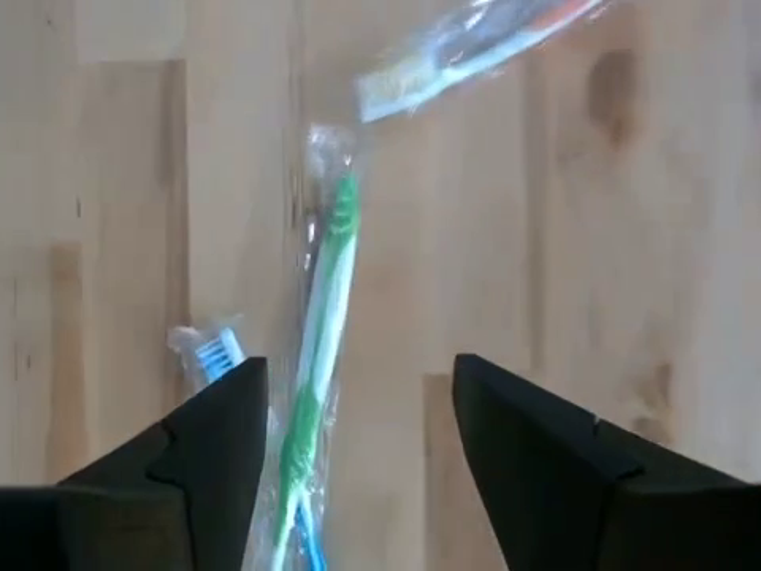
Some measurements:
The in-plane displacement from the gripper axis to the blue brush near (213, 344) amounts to 5.1 cm left and 3.2 cm down.
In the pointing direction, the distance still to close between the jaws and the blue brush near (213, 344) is 7.5 cm.
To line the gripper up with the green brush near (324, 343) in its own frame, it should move 1.0 cm left and 3.0 cm down.
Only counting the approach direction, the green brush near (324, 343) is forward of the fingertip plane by 7.2 cm.
